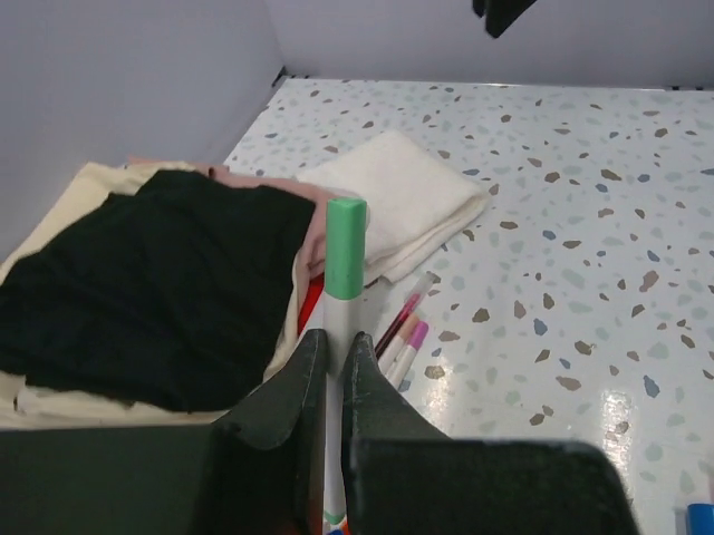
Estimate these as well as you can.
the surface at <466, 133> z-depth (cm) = 62.2
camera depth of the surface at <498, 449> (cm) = 3.3
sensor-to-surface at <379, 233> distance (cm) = 49.3
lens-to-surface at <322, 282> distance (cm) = 37.0
